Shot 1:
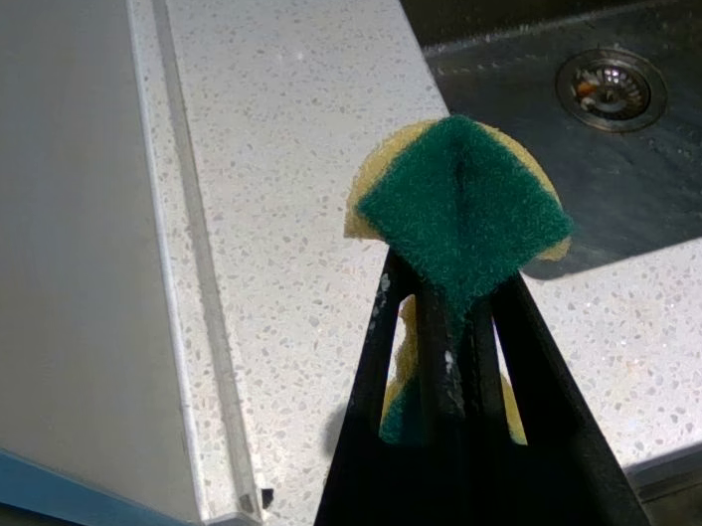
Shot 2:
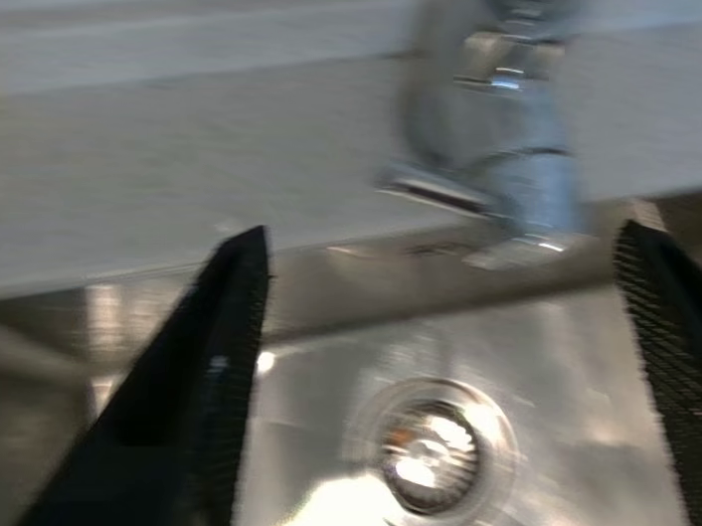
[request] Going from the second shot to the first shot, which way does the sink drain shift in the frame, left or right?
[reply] Right.
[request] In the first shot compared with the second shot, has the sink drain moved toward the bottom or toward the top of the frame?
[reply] Toward the top.
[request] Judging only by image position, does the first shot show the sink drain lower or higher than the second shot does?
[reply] Higher.
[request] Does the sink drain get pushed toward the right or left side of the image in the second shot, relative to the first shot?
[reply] Left.
